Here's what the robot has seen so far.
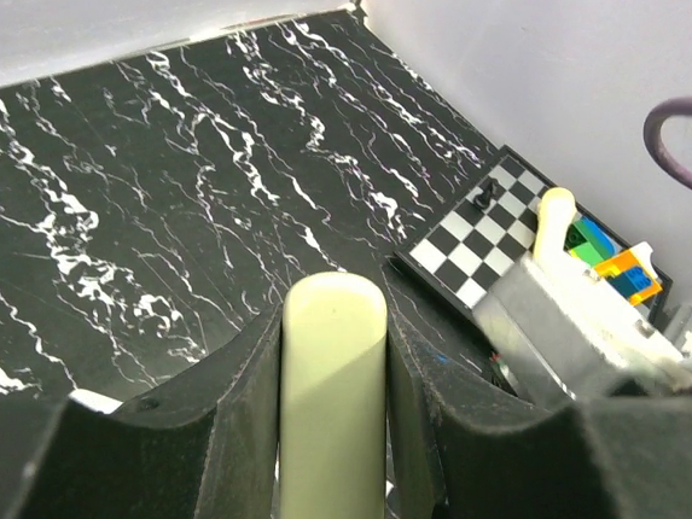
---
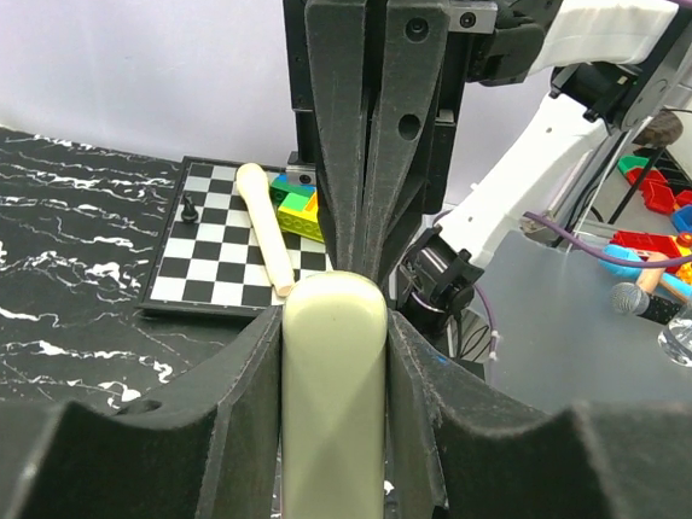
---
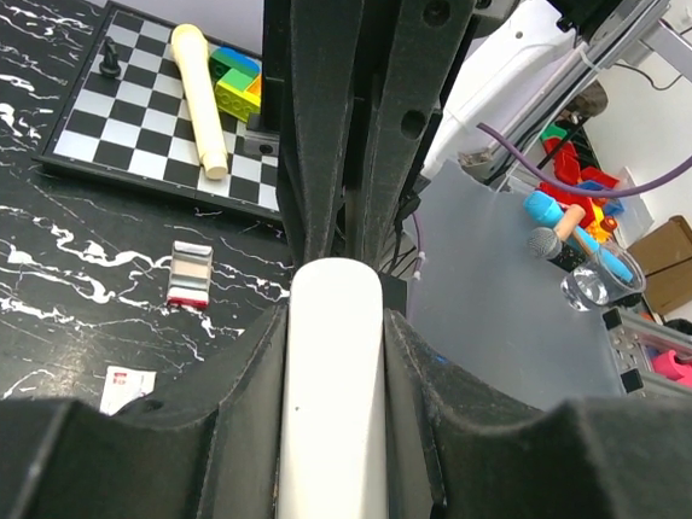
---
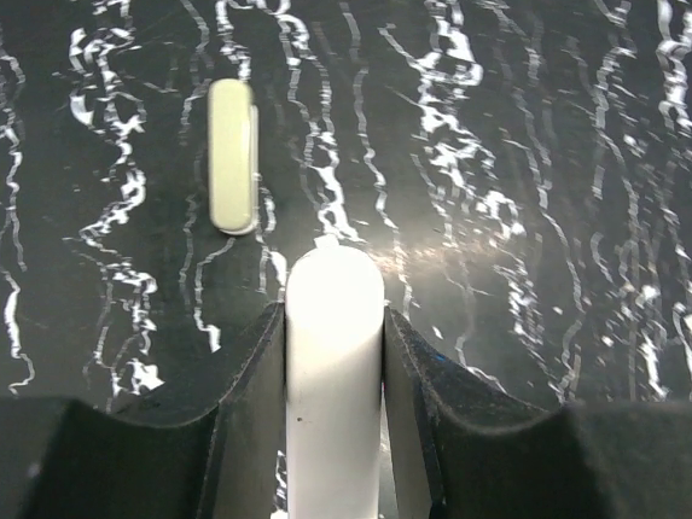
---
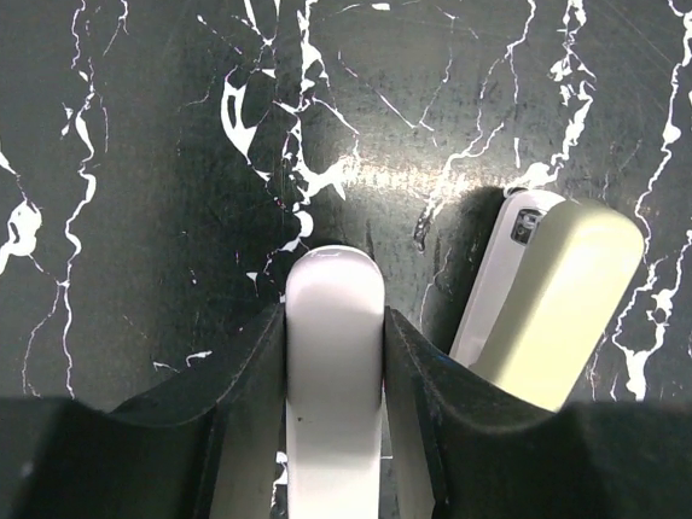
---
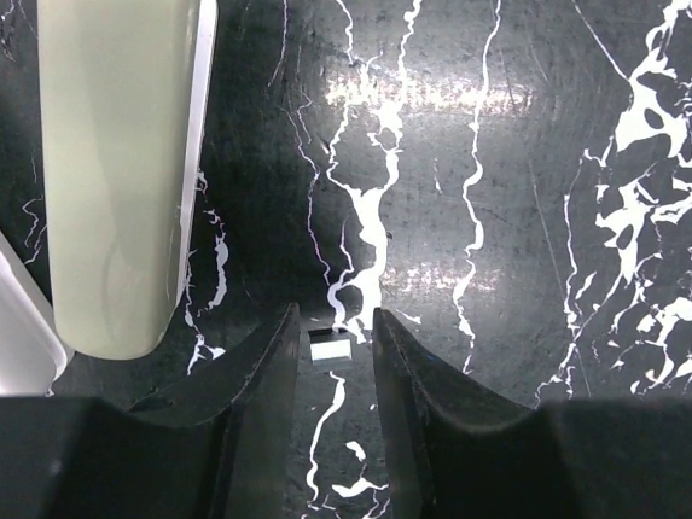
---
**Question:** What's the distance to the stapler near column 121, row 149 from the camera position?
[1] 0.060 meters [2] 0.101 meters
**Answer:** [2]

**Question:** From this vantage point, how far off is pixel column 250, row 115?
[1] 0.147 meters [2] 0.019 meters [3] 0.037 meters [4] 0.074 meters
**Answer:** [1]

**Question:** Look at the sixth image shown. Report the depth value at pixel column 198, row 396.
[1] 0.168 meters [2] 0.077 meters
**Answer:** [2]

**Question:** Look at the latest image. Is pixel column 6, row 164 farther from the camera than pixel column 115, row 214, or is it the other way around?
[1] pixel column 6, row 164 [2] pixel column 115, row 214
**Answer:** [1]

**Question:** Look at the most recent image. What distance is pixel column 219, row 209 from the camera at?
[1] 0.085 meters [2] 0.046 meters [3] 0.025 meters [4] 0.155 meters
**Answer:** [4]

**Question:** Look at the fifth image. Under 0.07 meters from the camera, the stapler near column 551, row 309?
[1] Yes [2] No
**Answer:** [2]

